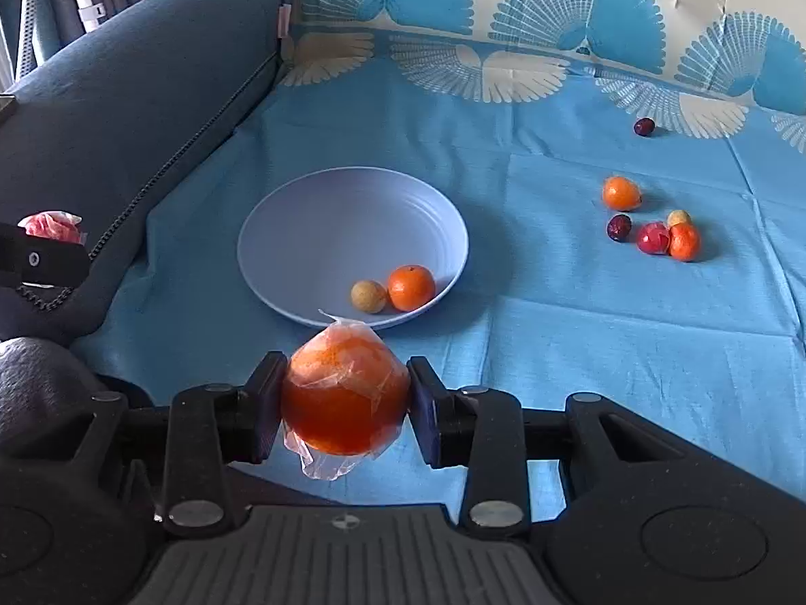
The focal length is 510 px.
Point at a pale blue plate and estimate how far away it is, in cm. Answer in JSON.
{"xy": [331, 228], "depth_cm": 47.4}
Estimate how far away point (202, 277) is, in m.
0.439
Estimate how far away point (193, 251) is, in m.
0.465
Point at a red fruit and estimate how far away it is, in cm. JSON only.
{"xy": [653, 240], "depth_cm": 41.6}
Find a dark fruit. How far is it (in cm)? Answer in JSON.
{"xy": [619, 225], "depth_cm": 43.9}
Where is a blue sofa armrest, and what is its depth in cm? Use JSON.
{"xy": [127, 108], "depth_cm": 45.9}
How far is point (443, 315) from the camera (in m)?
0.399
